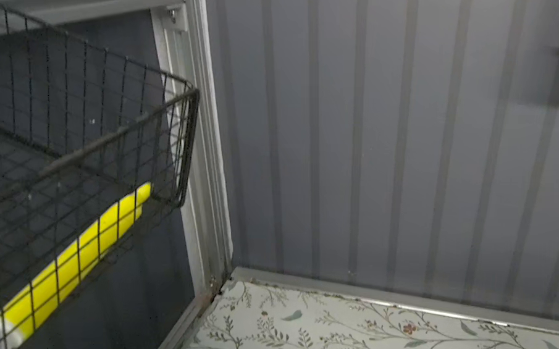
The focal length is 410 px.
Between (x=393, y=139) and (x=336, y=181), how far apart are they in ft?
0.328

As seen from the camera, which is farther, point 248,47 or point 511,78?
point 248,47

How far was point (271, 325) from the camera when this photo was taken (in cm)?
55.5

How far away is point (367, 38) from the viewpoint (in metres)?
0.463

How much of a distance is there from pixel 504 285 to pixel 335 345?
247mm

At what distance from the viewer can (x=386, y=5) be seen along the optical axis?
439 mm

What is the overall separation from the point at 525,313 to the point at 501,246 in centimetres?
11.4

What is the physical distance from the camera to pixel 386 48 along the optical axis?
1.505ft

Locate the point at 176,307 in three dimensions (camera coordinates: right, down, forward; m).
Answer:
(-0.132, 0.172, 0.636)

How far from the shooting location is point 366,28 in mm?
458

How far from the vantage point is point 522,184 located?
46.1 centimetres

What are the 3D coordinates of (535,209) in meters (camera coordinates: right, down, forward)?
(0.323, 0.042, 0.468)

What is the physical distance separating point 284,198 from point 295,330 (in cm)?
16.6

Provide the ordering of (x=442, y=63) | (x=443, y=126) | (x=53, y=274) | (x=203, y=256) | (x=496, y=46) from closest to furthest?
1. (x=53, y=274)
2. (x=496, y=46)
3. (x=442, y=63)
4. (x=443, y=126)
5. (x=203, y=256)

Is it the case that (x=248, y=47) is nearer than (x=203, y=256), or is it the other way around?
(x=248, y=47)

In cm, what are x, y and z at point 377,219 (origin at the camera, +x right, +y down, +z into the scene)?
(13.9, 5.9, 56.2)

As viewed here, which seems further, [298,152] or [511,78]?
[298,152]

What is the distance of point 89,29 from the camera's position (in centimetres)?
42.8

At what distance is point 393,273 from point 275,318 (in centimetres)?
17.5

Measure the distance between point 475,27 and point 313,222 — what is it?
0.330m

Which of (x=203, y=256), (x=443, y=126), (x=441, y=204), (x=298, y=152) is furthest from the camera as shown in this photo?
(x=203, y=256)

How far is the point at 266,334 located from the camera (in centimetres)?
54.3

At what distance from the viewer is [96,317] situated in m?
0.494
